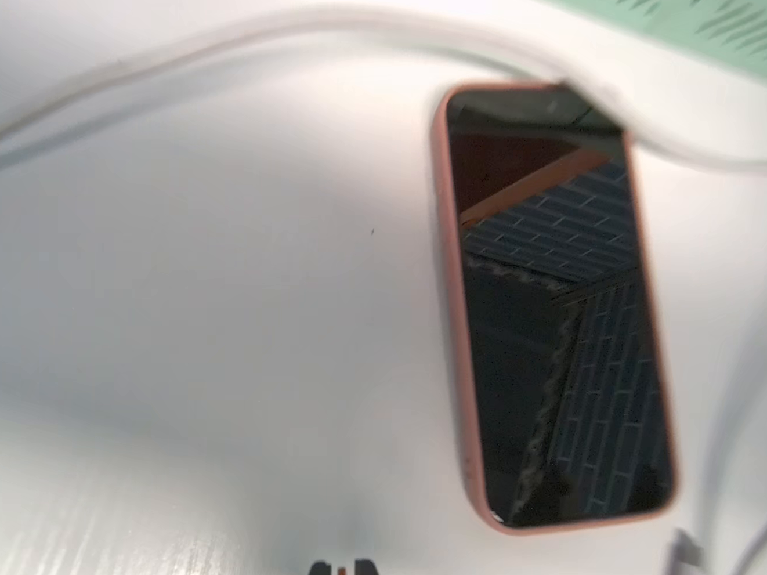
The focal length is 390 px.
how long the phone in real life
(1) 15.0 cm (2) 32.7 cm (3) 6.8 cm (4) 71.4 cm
1

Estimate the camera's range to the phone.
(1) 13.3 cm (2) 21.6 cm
1

